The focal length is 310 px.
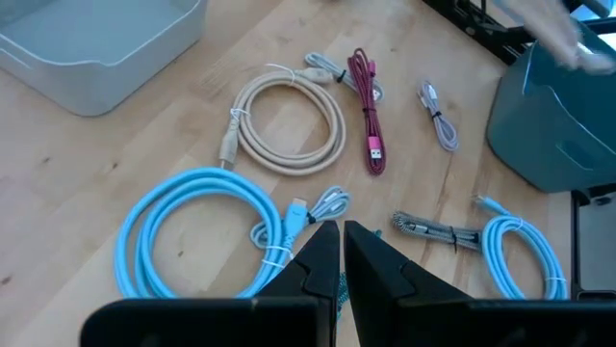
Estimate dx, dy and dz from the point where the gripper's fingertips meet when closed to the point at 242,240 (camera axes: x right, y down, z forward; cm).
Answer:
(-7.6, 4.2, 19.1)

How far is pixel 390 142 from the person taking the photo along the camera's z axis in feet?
1.381

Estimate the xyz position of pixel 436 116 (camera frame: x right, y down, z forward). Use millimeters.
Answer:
(187, -90, 461)

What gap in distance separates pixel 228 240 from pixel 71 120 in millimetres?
185

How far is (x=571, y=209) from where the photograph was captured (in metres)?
0.505

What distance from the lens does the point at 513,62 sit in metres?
0.615

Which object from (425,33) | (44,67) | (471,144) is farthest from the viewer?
(425,33)

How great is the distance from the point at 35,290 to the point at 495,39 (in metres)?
0.768

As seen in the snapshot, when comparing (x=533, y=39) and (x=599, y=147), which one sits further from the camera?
(x=533, y=39)

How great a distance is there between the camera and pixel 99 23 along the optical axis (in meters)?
0.334

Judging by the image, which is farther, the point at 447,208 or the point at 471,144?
the point at 471,144

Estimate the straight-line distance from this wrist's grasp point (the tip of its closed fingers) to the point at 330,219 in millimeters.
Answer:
231

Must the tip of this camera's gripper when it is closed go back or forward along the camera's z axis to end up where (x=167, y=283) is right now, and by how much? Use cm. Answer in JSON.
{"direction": "forward", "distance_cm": 15.4}

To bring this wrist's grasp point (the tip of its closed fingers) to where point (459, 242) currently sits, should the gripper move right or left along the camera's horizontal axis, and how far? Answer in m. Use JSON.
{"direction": "right", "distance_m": 0.173}

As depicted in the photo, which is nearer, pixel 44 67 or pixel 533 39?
pixel 44 67

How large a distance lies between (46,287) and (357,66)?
0.396 m

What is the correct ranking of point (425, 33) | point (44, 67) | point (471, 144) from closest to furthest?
1. point (44, 67)
2. point (471, 144)
3. point (425, 33)

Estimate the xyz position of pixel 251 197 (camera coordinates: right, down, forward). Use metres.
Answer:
(-0.055, 0.019, 0.292)

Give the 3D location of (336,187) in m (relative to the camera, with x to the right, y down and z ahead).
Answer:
(0.029, 0.012, 0.347)

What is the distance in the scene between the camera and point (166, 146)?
0.310m

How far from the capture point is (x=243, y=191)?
0.293 metres

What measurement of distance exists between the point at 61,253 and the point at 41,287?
0.026 metres

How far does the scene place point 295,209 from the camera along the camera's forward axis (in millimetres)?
306

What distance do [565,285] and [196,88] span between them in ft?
1.699

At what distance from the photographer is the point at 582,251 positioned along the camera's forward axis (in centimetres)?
47.3

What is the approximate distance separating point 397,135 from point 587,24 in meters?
0.426

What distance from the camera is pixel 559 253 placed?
45.4cm
